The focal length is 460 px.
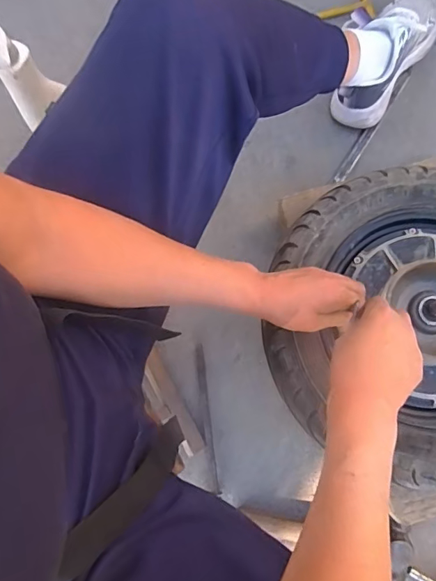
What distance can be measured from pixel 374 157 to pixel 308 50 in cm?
29.1

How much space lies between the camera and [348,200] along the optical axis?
1.838 ft

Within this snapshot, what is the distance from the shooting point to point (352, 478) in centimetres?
30.2

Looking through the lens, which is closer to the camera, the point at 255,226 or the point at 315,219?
the point at 315,219

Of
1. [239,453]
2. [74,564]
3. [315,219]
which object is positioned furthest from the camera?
[239,453]

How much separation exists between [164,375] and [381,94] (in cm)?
54.7

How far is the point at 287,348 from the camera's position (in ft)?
1.749

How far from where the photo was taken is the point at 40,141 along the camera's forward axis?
1.433 ft

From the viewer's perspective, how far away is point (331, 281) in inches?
18.78

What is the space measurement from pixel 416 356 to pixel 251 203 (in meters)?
0.432

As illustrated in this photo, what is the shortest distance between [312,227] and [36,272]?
0.317 metres

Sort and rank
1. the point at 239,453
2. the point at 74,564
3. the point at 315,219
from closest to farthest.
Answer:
1. the point at 74,564
2. the point at 315,219
3. the point at 239,453

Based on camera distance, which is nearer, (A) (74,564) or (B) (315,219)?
(A) (74,564)

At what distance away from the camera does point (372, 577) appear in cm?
26.9

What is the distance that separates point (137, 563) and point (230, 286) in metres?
0.246

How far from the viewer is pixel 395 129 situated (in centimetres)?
73.9

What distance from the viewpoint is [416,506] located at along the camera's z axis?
0.554 metres

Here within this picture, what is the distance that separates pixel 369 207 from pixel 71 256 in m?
0.356

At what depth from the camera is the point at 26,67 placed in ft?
1.811

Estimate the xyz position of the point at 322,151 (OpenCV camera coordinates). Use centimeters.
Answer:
(18.1, -23.5, 74.7)

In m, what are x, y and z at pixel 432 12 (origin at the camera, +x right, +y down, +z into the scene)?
(0.359, -0.462, 0.705)

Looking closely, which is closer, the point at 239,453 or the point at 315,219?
the point at 315,219

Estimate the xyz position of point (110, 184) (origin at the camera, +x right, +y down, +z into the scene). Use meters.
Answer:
(-0.093, -0.098, 0.434)
